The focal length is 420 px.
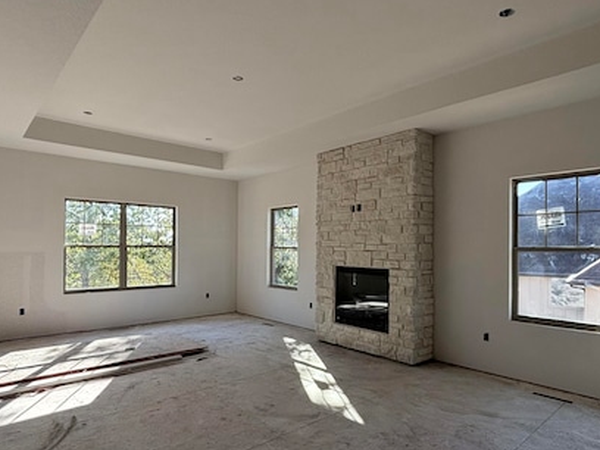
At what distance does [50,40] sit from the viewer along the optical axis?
3.18 metres

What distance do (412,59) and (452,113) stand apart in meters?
0.92

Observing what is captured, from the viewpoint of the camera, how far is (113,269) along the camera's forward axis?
25.0 feet

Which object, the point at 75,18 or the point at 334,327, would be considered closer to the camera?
the point at 75,18

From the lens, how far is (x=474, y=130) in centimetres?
505

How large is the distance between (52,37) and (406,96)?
345 cm

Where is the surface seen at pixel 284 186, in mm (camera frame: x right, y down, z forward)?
(-279, -729, 8072)

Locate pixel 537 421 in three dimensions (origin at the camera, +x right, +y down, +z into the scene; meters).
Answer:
(2.03, 1.68, 3.42)

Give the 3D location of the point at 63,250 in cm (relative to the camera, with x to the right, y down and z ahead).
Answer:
(-389, 44, 702)

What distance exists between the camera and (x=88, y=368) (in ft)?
16.1

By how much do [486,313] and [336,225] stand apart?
2.44m

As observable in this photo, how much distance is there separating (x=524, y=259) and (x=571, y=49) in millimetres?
2175

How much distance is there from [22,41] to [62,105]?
2518 mm

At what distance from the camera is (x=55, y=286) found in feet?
22.6

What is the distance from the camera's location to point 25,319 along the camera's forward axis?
6615 millimetres

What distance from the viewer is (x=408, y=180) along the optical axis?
5251 millimetres

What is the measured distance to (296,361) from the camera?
5281 mm

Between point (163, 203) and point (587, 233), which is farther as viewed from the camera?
point (163, 203)

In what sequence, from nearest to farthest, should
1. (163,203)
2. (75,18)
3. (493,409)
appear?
(75,18) < (493,409) < (163,203)

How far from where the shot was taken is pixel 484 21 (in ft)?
10.9

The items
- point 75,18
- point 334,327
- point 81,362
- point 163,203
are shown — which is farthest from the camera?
point 163,203

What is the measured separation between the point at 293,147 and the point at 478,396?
432cm

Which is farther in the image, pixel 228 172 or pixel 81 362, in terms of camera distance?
pixel 228 172
